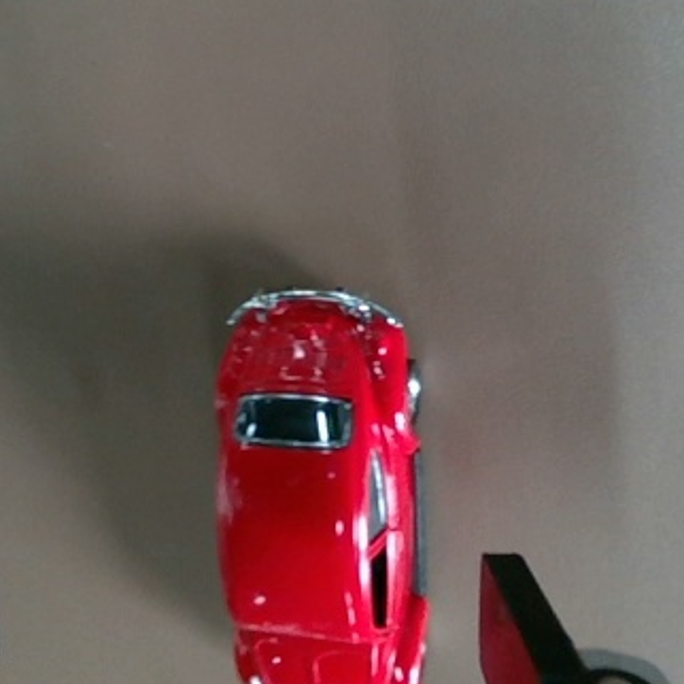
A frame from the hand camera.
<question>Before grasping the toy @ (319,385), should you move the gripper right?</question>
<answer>yes</answer>
